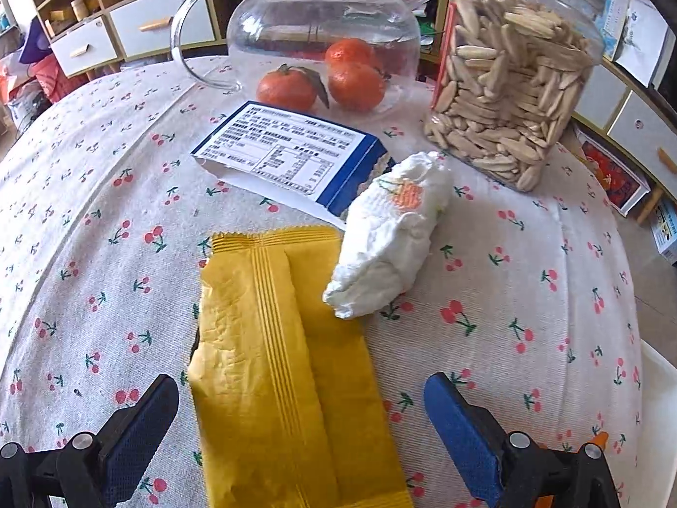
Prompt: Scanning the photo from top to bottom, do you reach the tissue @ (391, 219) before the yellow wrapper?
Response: yes

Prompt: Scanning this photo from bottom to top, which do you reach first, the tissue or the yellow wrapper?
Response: the yellow wrapper

